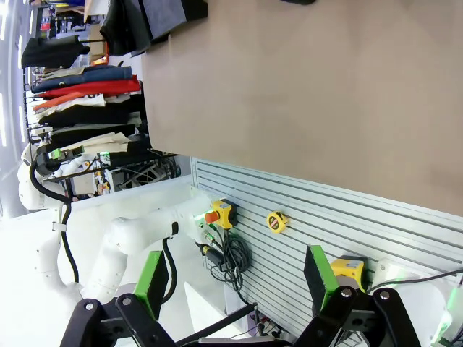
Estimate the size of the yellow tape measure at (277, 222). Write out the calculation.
Physical size ≈ 6.0 cm
Edges: (269, 214), (284, 229)
Apparent size = √((284 − 269)² + (229 − 214)²) = 21 px
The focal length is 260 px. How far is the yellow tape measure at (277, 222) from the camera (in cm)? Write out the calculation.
Distance from the camera = focal length × physical size / apparent size = 260 × 6.0 / 21 = 74.3 cm
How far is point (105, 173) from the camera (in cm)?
296.5
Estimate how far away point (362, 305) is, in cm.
9.0
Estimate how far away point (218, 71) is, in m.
0.575
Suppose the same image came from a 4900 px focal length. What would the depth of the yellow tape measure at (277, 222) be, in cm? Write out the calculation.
Distance from the camera = focal length × physical size / apparent size = 4900 × 6.0 / 21 = 1400.0 cm
